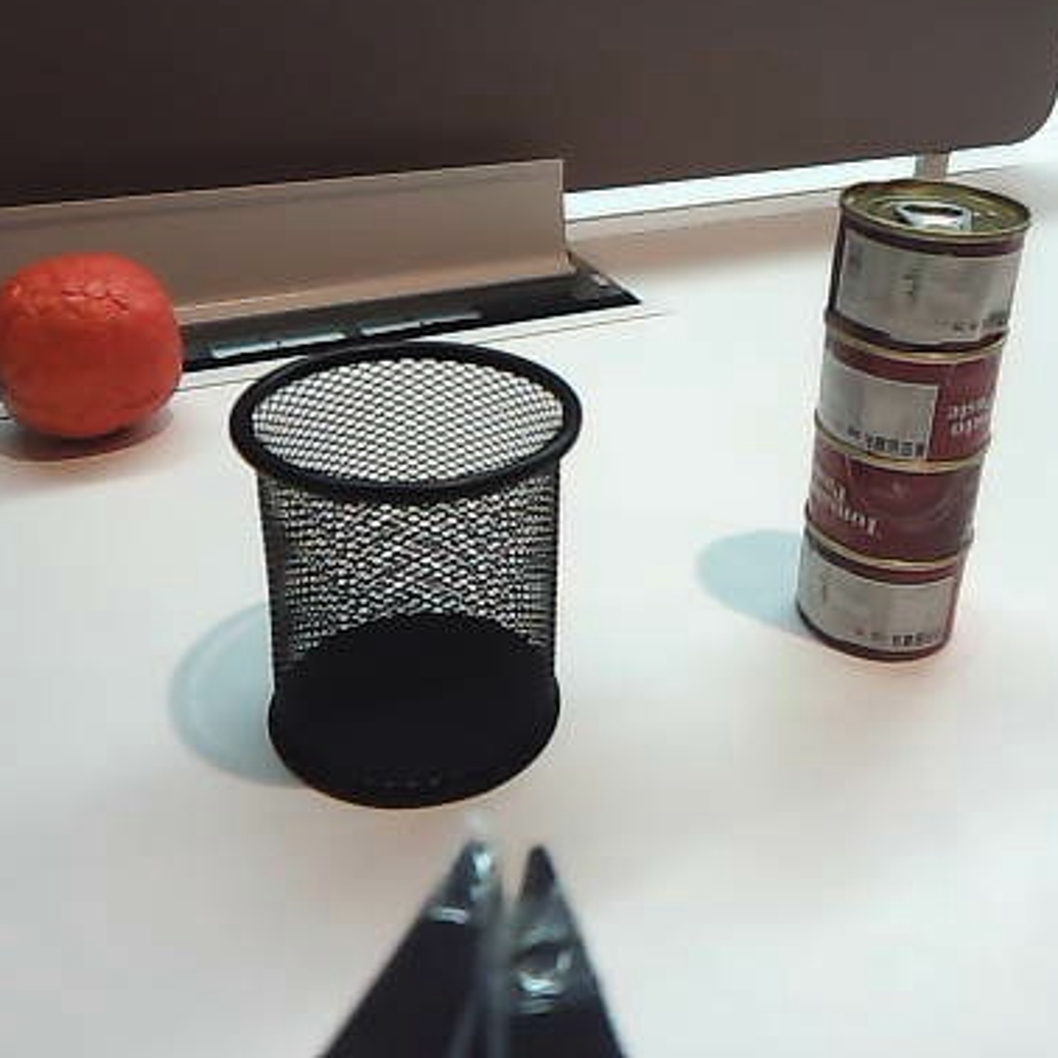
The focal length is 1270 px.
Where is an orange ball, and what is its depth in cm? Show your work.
Location: (79, 328)
Edges: (50, 259), (116, 429)
Apparent span = √((116 - 50)² + (429 - 259)²) = 182 px
Real span ≈ 7.0 cm
Depth = focal length × real span / apparent span = 1270 × 7.0 / 182 = 48.8 cm
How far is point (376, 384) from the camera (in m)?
0.370
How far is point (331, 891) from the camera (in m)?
0.312
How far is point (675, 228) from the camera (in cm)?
79.7
